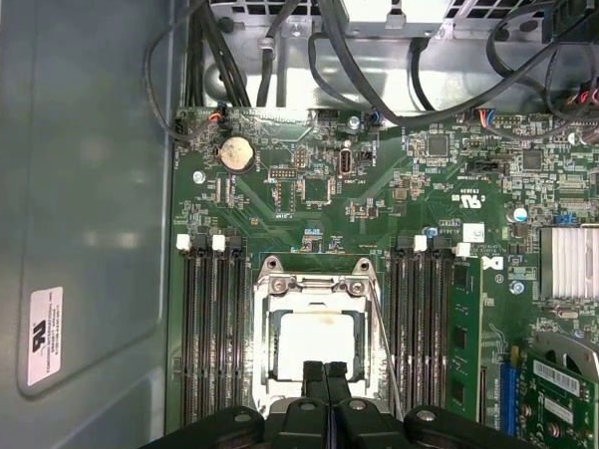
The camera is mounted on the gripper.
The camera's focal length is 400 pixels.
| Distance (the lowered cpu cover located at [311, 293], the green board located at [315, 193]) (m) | 0.060 |
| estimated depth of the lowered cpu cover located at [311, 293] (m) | 0.233 |
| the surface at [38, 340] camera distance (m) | 0.128 |
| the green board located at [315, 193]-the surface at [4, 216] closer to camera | surface at [4, 216] |
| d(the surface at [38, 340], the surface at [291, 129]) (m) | 0.170 |
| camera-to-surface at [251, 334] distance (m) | 0.238 |
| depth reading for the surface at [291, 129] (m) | 0.244 |
